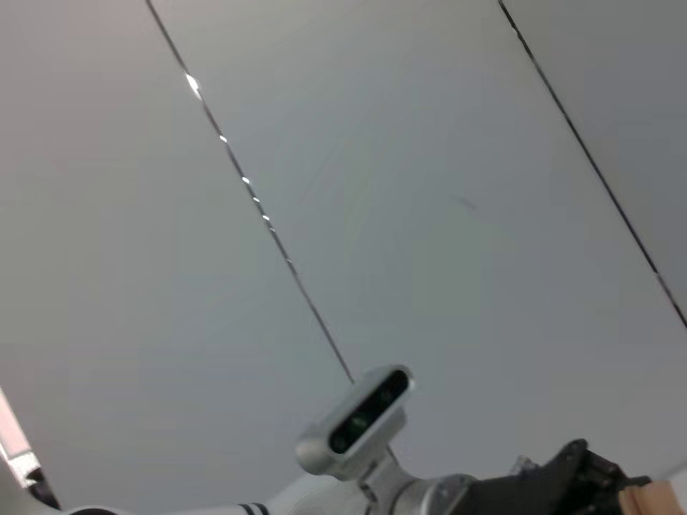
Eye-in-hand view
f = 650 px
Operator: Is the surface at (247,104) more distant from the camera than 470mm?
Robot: Yep.
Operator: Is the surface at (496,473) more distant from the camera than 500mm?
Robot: Yep.
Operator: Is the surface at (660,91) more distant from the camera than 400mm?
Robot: Yep.
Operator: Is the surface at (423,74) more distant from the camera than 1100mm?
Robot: Nope.
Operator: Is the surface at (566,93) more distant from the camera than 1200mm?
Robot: Nope.
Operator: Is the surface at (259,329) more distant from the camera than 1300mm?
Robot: Nope.
